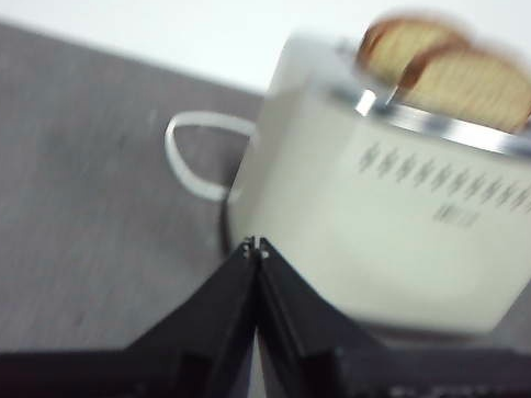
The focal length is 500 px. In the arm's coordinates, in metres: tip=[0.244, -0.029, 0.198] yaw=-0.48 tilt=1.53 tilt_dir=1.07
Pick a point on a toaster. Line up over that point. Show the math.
Toaster: at (411, 231)
Where the gripper would land: below the picture
Offset right in the picture ≈ 0.136 m
Offset up in the picture ≈ 0.182 m
Picture right, in the arm's axes = (cos(yaw), sin(yaw)) = (cos(-0.48), sin(-0.48)) = (0.887, -0.462)
Picture up, in the arm's axes = (-sin(yaw), cos(yaw)) = (0.462, 0.887)
Move = offset right × picture right + offset up × picture up = 0.136 × (0.887, -0.462) + 0.182 × (0.462, 0.887) = (0.205, 0.099) m
New position = tip + move = (0.244, -0.029) + (0.205, 0.099) = (0.449, 0.070) m
Length of the move = √(0.205² + 0.099²) = 0.228 m
Lined up before the move (within 0.02 m)? 0.228 ≥ 0.02, so no
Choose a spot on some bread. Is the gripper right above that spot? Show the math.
Bread: at (466, 88)
Where the gripper would land: below the picture
Offset right in the picture ≈ 0.136 m
Offset up in the picture ≈ 0.208 m
Picture right, in the arm's axes = (cos(yaw), sin(yaw)) = (cos(-0.48), sin(-0.48)) = (0.887, -0.462)
Picture up, in the arm's axes = (-sin(yaw), cos(yaw)) = (0.462, 0.887)
Move = offset right × picture right + offset up × picture up = 0.136 × (0.887, -0.462) + 0.208 × (0.462, 0.887) = (0.217, 0.122) m
New position = tip + move = (0.244, -0.029) + (0.217, 0.122) = (0.461, 0.093) m
Length of the move = √(0.217² + 0.122²) = 0.249 m
Lined up (within 0.02 m)? 0.249 ≥ 0.02, so no
